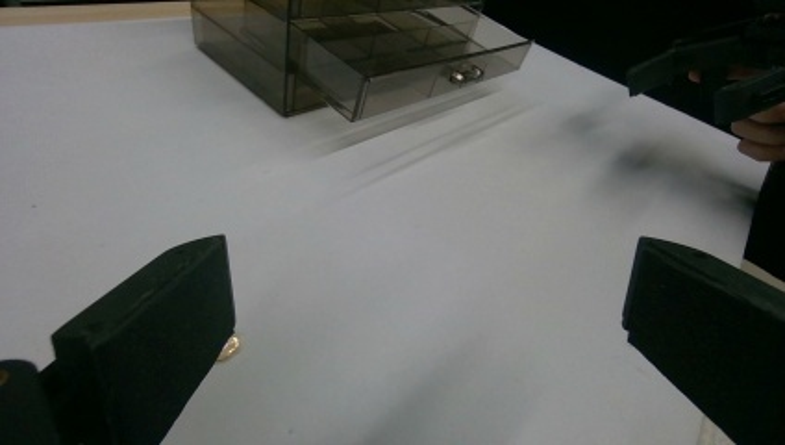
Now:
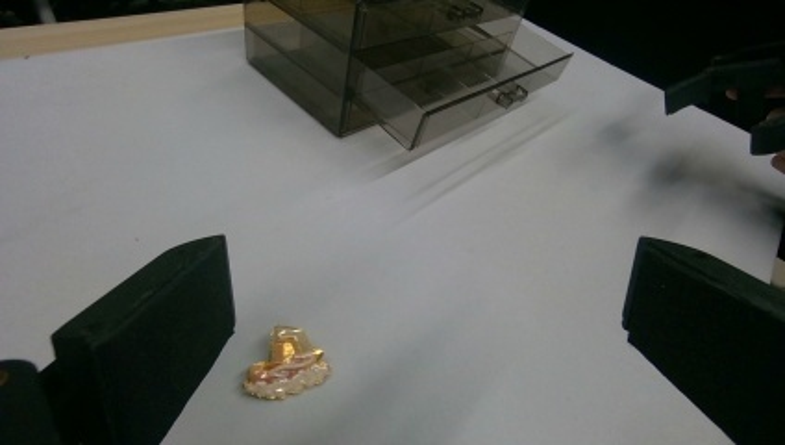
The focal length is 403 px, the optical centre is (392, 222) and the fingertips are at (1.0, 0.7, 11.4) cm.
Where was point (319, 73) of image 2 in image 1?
[263, 49]
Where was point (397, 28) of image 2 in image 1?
[340, 2]
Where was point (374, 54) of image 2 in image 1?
[318, 28]
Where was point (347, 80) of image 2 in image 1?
[287, 51]
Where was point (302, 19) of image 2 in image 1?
out of view
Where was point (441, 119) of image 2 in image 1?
[387, 91]
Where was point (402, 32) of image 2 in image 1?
[346, 6]
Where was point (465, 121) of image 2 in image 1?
[417, 99]
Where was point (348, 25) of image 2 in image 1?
out of view
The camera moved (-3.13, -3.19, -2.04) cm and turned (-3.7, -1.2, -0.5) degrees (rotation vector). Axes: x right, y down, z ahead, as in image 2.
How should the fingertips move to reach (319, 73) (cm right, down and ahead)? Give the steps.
Same point in image 1: (263, 49)
Lens distortion: small
Corrected for the turn = (263, 49) rotated by (3.7, 1.2, 0.5) degrees = (270, 17)
Parallax in y = 17 − 73 = -56 px
Pixels from centre = 17 − 222 = -205 px
Depth = (focal length × move down − pixels from centre × move ahead) ÷ parallax = (403 × (-3.19) − (-205) × (-2.04)) ÷ (-56) = (-1285.57 − 418.2) ÷ (-56) = -1703.77 ÷ (-56) = 30.4 cm
Right of the camera = (x − centre x) × depth ÷ focal length = (319 − 392) × 30.4 ÷ 403 = -5.5 cm
Down from the camera = (y − centre y) × depth ÷ focal length = (73 − 222) × 30.4 ÷ 403 = -11.2 cm
Offset = (right, down, depth) − fingertips = (-5.5, -11.2, 30.4) − (1.0, 0.7, 11.4) = (-6.5, -11.9, 19.0) cm
Between the fingers? no
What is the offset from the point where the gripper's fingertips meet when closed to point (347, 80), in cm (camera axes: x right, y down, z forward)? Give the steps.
Same point in image 1: (287, 51)
Lens distortion: small
Corrected for the turn = (287, 51) rotated by (3.7, 1.2, 0.5) degrees = (295, 19)
Parallax in y = 19 − 80 = -61 px
Pixels from centre = 19 − 222 = -203 px
Depth = (focal length × move down − pixels from centre × move ahead) ÷ parallax = (403 × (-3.19) − (-203) × (-2.04)) ÷ (-61) = (-1285.57 − 414.12) ÷ (-61) = -1699.69 ÷ (-61) = 27.9 cm
Right of the camera = (x − centre x) × depth ÷ focal length = (347 − 392) × 27.9 ÷ 403 = -3.1 cm
Down from the camera = (y − centre y) × depth ÷ focal length = (80 − 222) × 27.9 ÷ 403 = -9.8 cm
Offset = (right, down, depth) − fingertips = (-3.1, -9.8, 27.9) − (1.0, 0.7, 11.4) = (-4.1, -10.5, 16.5) cm
Between the fingers? no
